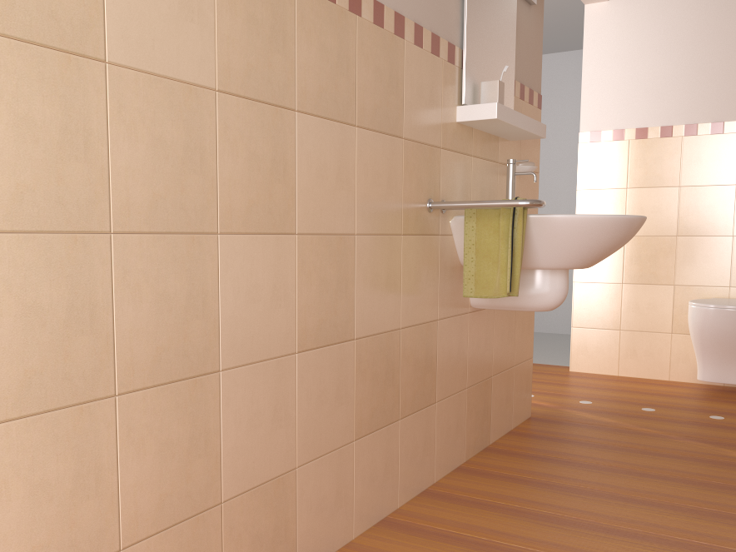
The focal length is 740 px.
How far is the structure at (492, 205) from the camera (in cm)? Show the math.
Endpoints: (426, 205), (545, 204)
Actual size ≈ 35.3 cm
Apparent size = √((545 − 426)² + (205 − 204)²) = 119 px
Distance from the camera = focal length × actual size ÷ apparent size = 740 × 35.3 ÷ 119 = 219.5 cm
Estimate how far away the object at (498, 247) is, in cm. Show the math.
Endpoints: (494, 208), (494, 298)
Actual size ≈ 27.3 cm
Apparent size = 298 − 208 = 90 px
Distance from the camera = focal length × actual size ÷ apparent size = 740 × 27.3 ÷ 90 = 224.5 cm
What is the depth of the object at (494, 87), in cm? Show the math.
Endpoints: (505, 65), (500, 104)
Actual size ≈ 12.8 cm
Apparent size = √((505 − 500)² + (104 − 65)²) = 39 px
Distance from the camera = focal length × actual size ÷ apparent size = 740 × 12.8 ÷ 39 = 242.9 cm
